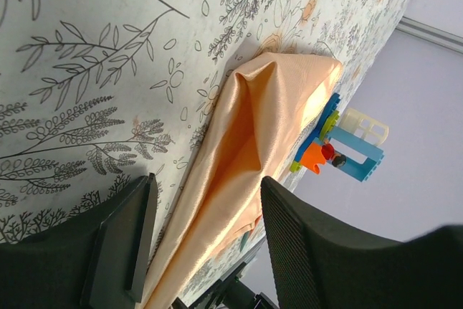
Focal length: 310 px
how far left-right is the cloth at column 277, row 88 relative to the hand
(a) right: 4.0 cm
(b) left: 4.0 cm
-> a
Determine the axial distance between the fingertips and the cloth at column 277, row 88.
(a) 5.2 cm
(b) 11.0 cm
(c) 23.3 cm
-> a
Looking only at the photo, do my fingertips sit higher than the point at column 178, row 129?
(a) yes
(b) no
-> b
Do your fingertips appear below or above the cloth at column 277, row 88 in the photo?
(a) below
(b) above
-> a
